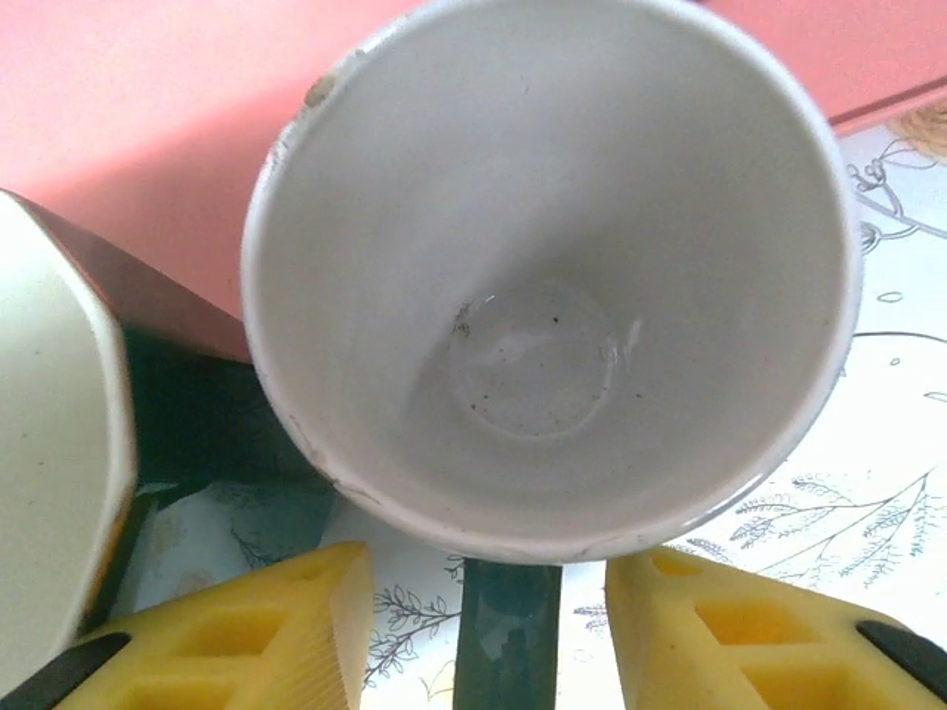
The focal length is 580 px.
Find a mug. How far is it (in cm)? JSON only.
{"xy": [540, 268], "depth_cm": 14.1}
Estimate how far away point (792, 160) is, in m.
0.070
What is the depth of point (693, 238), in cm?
9.6
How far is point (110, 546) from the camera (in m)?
0.063
